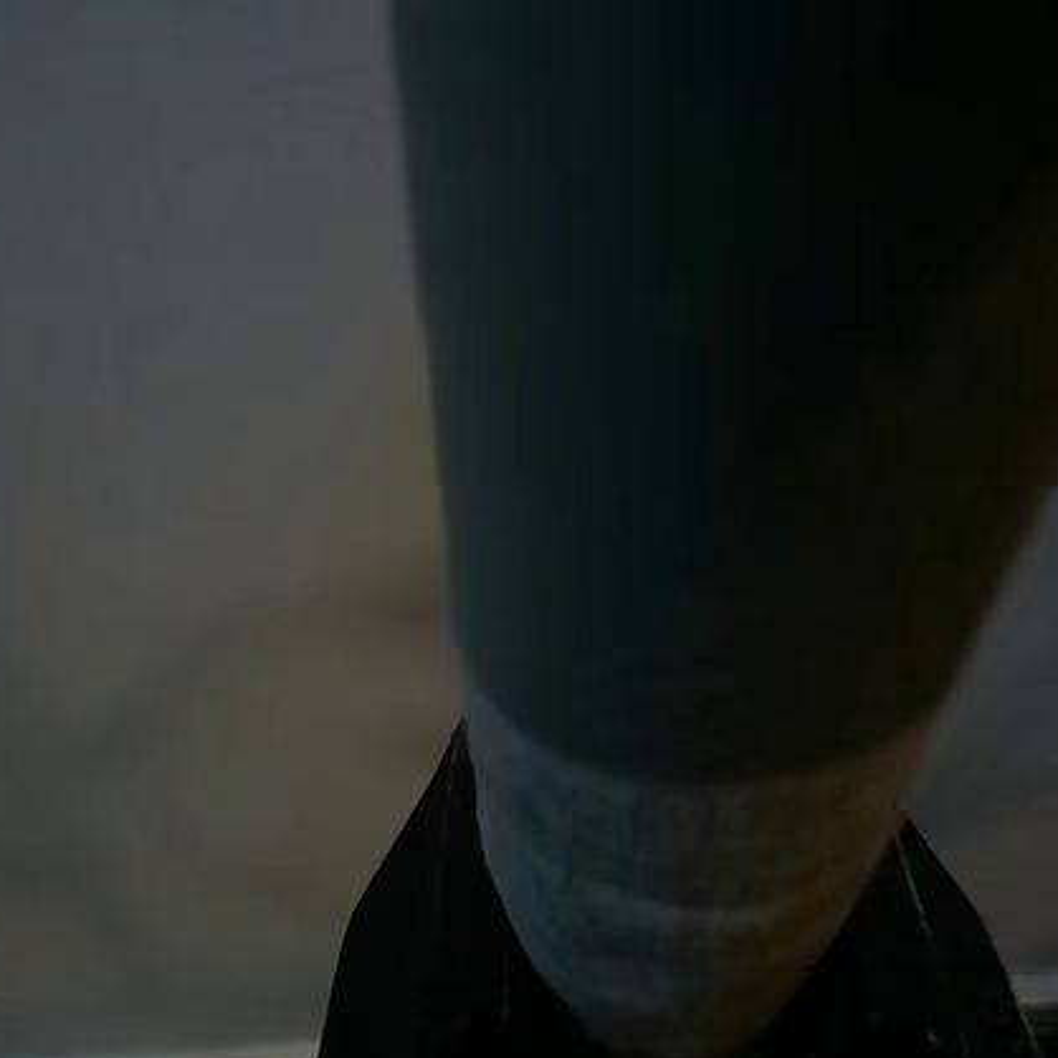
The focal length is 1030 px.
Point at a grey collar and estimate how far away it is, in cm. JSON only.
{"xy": [674, 887], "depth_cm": 5.7}
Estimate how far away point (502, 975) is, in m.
0.07
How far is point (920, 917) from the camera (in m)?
0.07
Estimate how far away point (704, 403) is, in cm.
4.8
